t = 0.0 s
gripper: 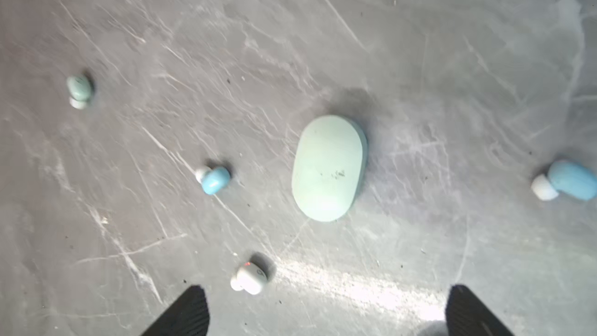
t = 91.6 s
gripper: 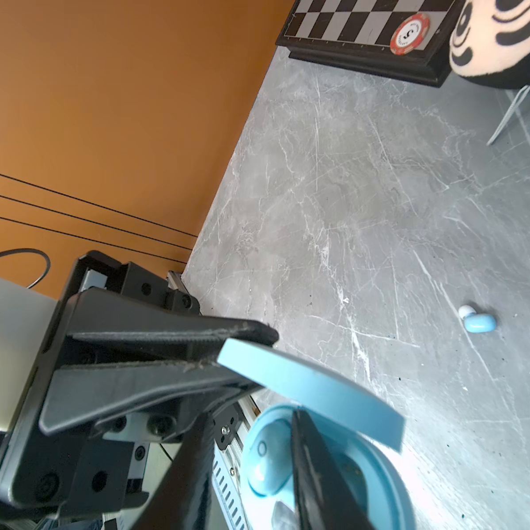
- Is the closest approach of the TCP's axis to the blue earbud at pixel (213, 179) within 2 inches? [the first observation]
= No.
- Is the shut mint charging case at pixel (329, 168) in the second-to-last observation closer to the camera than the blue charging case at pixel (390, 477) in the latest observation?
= No.
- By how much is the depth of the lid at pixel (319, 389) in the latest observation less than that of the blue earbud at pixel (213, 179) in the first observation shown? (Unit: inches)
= 6.0
